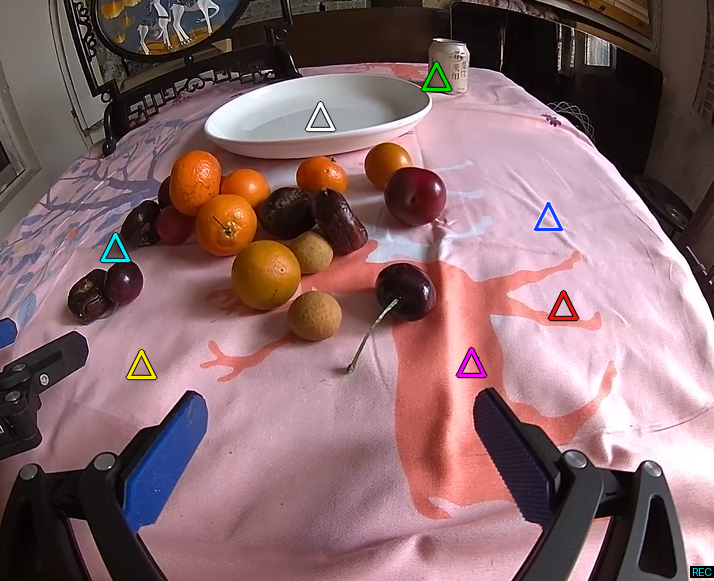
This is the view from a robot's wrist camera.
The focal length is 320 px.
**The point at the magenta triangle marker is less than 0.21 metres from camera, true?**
Yes.

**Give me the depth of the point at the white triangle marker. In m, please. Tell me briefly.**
Around 0.347 metres.

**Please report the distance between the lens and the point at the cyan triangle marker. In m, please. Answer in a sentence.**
The point at the cyan triangle marker sits about 0.225 metres away.

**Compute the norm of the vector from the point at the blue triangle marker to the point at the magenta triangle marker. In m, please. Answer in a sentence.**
It's about 0.149 metres.

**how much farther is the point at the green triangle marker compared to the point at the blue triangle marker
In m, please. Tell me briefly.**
0.198 metres.

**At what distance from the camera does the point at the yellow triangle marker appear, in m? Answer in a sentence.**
The point at the yellow triangle marker sits about 0.150 metres away.

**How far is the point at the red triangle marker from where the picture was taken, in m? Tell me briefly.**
About 0.163 metres from the camera.

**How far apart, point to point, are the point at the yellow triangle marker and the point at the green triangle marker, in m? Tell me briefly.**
Around 0.523 metres, point to point.

